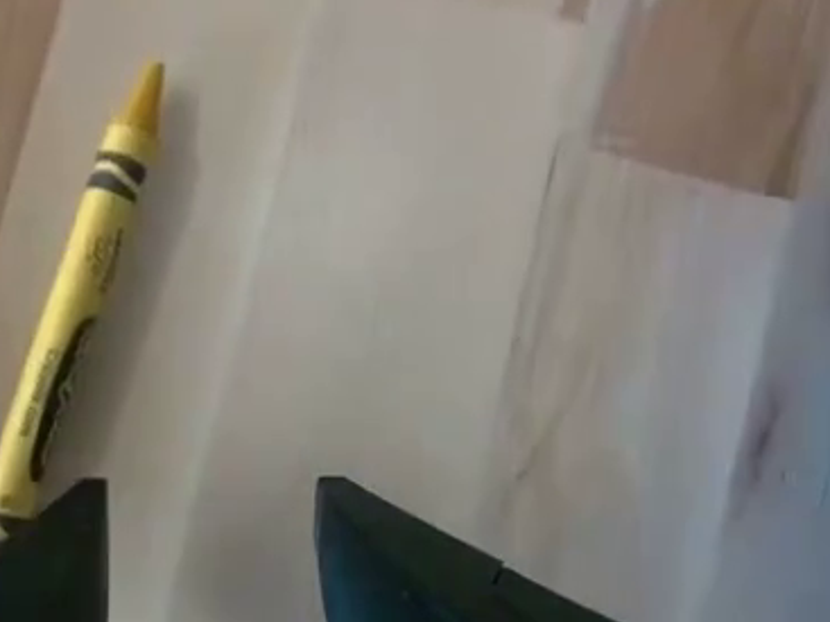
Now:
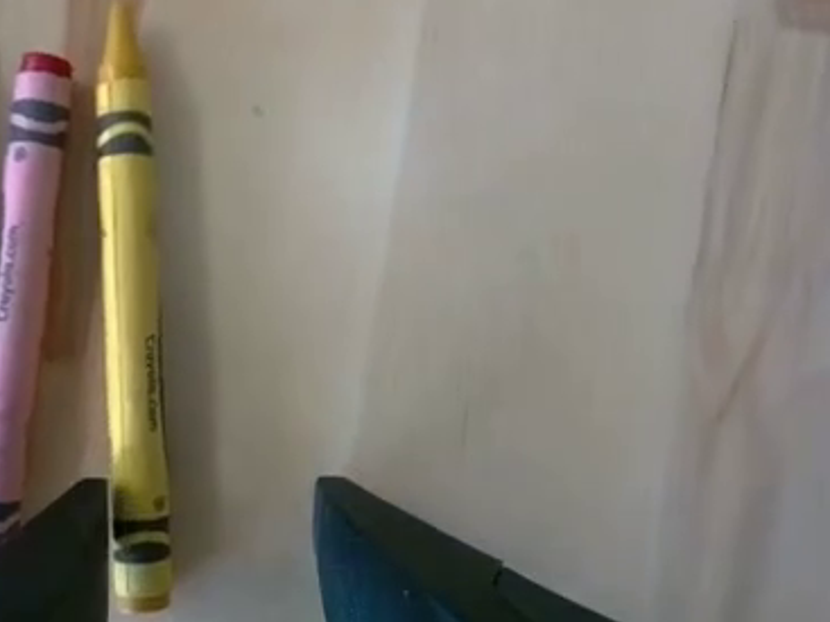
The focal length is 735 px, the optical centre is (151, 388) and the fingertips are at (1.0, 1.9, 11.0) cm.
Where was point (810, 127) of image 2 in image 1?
[612, 236]
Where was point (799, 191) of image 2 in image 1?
[599, 290]
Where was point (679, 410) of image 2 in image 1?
[487, 468]
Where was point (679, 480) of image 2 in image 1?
[482, 528]
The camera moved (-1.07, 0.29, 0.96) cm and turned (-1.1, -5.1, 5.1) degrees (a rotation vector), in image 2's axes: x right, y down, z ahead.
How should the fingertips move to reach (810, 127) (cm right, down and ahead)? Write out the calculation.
Same point in image 1: (612, 236)
Lens distortion: small
Without the rotation = (612, 236) rotated by (1.1, 5.1, -5.1) degrees = (694, 165)
Parallax in x = 694 − 810 = -116 px
Pixels from centre = 694 − 151 = 543 px
Depth = (focal length × move right − pixels from centre × move ahead) / parallax = (735 × (-1.07) − 543 × 0.96) / (-116) = (-786.45 − 521.28) / (-116) = -1307.73 / (-116) = 11.3 cm
Right of the camera ≈ 10.3 cm
Down from the camera ≈ -4.1 cm
Offset = (right, down, depth) − fingertips = (10.3, -4.1, 11.3) − (1.0, 1.9, 11.0) = (9.3, -6.0, 0.3) cm
Between the fingers? no
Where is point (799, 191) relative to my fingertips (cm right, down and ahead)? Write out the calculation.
Same point in image 1: (599, 290)
Lens distortion: small
Without the rotation = (599, 290) rotated by (1.1, 5.1, -5.1) degrees = (684, 224)
Parallax in x = 684 − 799 = -115 px
Pixels from centre = 684 − 151 = 533 px
Depth = (focal length × move right − pixels from centre × move ahead) / parallax = (735 × (-1.07) − 533 × 0.96) / (-115) = (-786.45 − 511.68) / (-115) = -1298.13 / (-115) = 11.3 cm
Right of the camera ≈ 10.1 cm
Down from the camera ≈ -3.1 cm
Offset = (right, down, depth) − fingertips = (10.1, -3.1, 11.3) − (1.0, 1.9, 11.0) = (9.1, -5.0, 0.3) cm
Between the fingers? no
